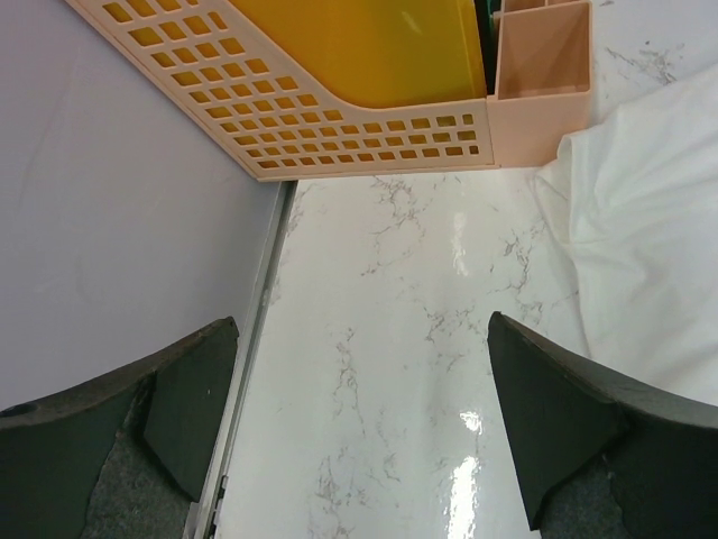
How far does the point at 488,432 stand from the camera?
1.062ft

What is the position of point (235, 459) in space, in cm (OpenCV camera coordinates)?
(-11.5, 16.6, 38.4)

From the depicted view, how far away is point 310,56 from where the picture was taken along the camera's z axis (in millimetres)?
305

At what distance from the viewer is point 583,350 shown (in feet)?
1.052

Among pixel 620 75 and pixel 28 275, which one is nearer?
pixel 28 275

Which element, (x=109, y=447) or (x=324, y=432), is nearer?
(x=109, y=447)

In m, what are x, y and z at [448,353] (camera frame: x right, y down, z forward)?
(0.066, 0.066, 0.353)

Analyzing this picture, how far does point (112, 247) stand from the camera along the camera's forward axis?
32.7 centimetres

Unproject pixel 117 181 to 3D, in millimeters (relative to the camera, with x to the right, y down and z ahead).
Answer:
(-187, -68, 327)

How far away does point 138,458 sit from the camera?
3.33 inches

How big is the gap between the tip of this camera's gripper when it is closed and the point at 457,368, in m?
0.219

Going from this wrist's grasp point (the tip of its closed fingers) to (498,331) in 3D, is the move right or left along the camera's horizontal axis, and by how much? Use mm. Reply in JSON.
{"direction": "right", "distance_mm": 43}

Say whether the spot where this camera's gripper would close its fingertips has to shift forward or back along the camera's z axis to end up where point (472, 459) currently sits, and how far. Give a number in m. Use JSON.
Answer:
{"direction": "forward", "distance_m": 0.172}

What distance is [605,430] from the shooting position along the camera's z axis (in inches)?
3.01

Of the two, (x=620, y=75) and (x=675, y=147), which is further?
(x=620, y=75)

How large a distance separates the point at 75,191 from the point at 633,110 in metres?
0.439

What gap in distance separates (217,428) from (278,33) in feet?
0.849

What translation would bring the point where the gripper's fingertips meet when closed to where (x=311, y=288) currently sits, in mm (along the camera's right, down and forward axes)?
(-49, -3, 266)

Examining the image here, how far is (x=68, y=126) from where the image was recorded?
0.292 meters

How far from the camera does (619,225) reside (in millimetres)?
341

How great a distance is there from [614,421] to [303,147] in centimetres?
37.6

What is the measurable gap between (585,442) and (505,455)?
0.851 ft

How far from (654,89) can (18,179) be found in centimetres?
47.9

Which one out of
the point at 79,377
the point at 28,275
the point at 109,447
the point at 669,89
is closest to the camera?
the point at 109,447

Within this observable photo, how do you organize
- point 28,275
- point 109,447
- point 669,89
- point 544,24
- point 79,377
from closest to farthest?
point 109,447
point 28,275
point 79,377
point 544,24
point 669,89

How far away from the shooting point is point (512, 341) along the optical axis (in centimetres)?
12.5

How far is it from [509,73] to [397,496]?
1.188ft
